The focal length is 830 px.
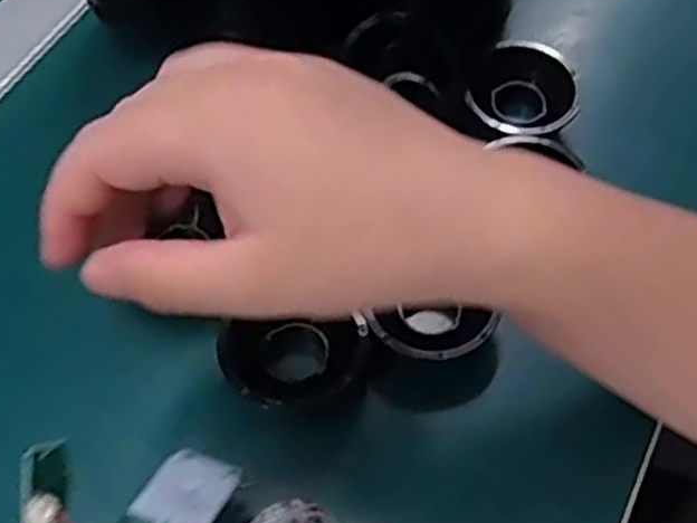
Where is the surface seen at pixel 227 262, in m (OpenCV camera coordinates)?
(-0.033, 0.000, 0.233)

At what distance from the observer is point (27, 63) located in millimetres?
435

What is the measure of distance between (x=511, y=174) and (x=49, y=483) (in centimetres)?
17.8

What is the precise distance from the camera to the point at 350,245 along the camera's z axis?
23.3cm

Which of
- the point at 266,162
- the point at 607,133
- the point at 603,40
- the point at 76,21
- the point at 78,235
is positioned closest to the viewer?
the point at 266,162

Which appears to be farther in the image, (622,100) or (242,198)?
(622,100)

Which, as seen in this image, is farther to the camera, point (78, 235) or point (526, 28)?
point (526, 28)

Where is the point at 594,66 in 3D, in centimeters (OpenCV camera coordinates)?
(27.7, -21.9, 92.2)

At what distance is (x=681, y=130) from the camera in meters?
0.90

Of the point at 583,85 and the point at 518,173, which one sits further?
the point at 583,85

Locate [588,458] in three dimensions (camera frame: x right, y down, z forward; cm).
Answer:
(9.6, 7.9, 32.3)

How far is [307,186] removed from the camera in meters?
0.23

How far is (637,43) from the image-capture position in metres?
0.86

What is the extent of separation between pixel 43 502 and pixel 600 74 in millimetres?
802

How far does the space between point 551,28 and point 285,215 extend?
780mm

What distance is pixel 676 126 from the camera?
90.1cm

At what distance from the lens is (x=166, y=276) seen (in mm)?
239

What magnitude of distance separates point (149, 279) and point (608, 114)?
82.1cm

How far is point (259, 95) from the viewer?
0.23m

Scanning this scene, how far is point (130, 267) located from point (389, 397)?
0.16m

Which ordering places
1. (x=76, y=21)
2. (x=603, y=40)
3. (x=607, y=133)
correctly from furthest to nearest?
(x=607, y=133) → (x=603, y=40) → (x=76, y=21)

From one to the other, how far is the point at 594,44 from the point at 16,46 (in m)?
0.64

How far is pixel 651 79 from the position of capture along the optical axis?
34.25 inches
